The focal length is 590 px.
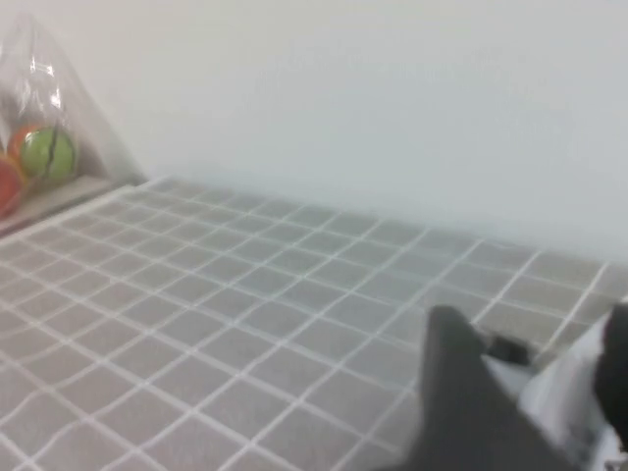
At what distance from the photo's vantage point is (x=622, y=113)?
13.40 inches

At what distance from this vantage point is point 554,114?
0.364m

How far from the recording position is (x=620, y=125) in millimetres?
344

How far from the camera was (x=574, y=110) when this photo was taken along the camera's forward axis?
1.166ft

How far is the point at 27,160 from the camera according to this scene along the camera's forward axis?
2.418 ft

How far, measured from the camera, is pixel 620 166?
0.354 meters

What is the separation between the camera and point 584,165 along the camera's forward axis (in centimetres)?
36.6

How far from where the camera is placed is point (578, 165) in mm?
369

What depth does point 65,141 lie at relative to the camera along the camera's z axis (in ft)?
2.483
